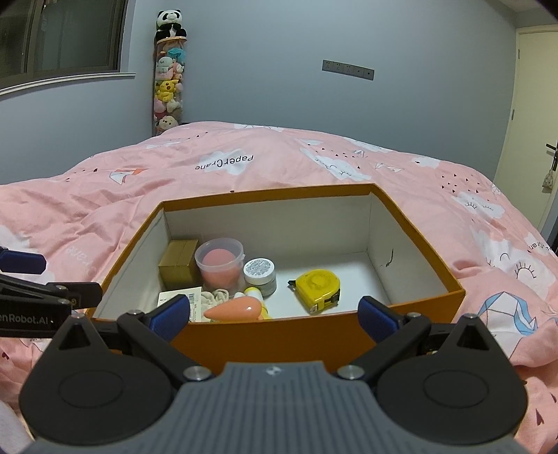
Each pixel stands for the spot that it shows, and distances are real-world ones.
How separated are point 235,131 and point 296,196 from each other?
579 mm

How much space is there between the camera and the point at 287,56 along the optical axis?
5.552 ft

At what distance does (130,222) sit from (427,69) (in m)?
2.289

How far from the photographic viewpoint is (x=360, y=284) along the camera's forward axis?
1.054ft

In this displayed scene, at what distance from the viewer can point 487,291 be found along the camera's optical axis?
193 millimetres

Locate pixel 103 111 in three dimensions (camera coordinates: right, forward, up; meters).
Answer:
(-1.149, 1.335, 0.834)

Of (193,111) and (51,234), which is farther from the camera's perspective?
(193,111)

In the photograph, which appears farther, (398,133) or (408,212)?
(398,133)

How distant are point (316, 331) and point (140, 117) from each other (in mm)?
2203

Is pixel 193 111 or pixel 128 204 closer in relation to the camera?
pixel 128 204

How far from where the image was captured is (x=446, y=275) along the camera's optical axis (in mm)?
171

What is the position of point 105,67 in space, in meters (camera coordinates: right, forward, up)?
(-1.211, 1.285, 1.211)

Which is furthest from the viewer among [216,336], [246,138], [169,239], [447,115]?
[447,115]

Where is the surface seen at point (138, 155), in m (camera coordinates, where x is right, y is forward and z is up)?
(-0.408, 0.686, 0.241)

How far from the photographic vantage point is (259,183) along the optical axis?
59.4 centimetres

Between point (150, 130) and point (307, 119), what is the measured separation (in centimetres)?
134.0

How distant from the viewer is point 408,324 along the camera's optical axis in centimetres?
7.9

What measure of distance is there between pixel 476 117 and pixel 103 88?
115.37 inches

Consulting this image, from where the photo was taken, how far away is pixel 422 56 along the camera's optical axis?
4.857ft

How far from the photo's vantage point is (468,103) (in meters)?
1.568

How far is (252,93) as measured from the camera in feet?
6.174

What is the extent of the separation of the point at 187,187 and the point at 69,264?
27.0 centimetres

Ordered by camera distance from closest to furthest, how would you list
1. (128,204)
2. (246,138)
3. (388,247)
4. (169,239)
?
(388,247) → (169,239) → (128,204) → (246,138)
